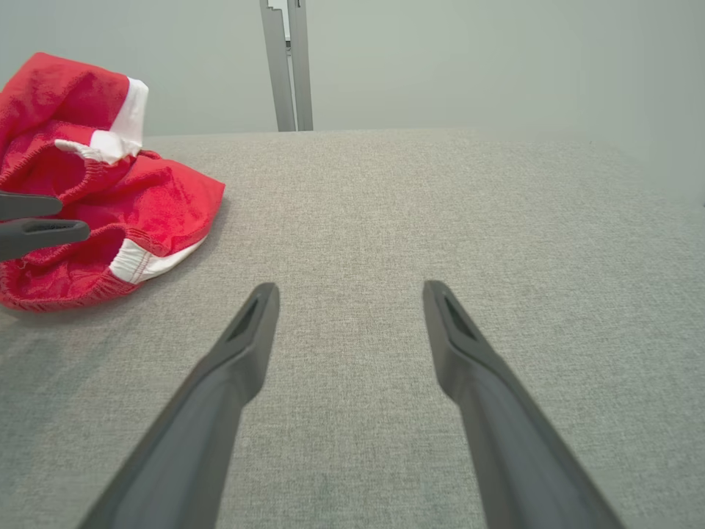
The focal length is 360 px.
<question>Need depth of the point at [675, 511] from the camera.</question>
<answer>Its depth is about 0.170 meters.</answer>
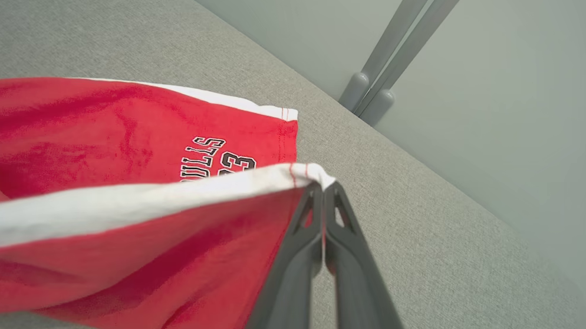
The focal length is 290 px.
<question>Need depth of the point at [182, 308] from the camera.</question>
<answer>Its depth is about 0.191 meters.</answer>
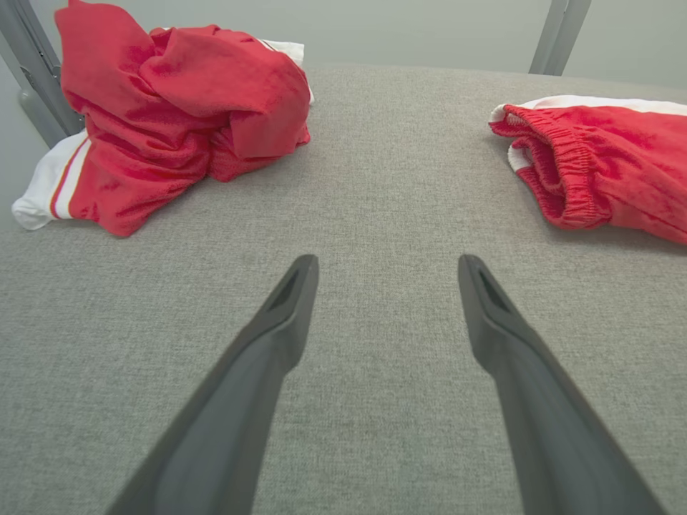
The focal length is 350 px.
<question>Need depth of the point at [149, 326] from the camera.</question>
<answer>Its depth is about 0.191 meters.</answer>
